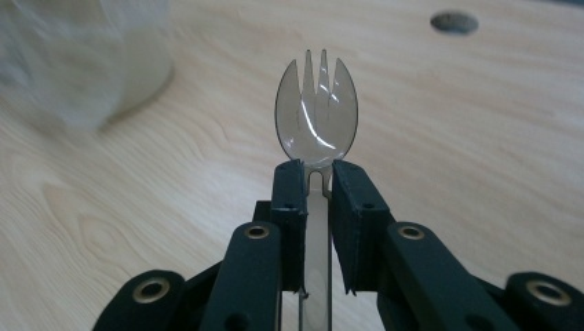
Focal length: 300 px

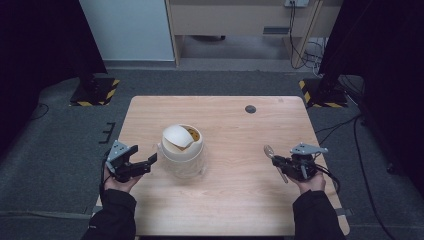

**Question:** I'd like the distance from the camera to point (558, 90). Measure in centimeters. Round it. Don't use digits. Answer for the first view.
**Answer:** twenty-five centimetres

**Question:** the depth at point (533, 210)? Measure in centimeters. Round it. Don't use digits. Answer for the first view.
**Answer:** nineteen centimetres

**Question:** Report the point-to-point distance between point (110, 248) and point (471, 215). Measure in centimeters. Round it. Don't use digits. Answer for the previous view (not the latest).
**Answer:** twenty-five centimetres

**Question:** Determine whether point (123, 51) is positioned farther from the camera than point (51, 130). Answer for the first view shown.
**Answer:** no

